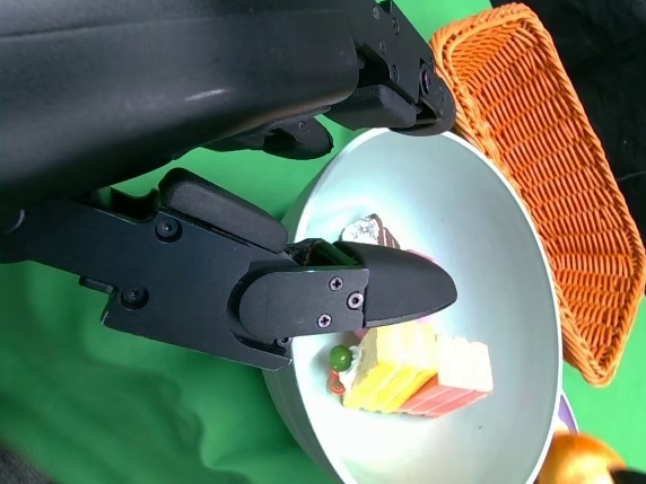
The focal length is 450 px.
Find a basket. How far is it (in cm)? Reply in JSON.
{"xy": [521, 112], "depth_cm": 43.0}
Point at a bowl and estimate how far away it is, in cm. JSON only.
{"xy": [447, 204], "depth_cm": 29.7}
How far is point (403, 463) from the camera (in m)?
0.25
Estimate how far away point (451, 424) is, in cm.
27.1
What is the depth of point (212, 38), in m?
0.06
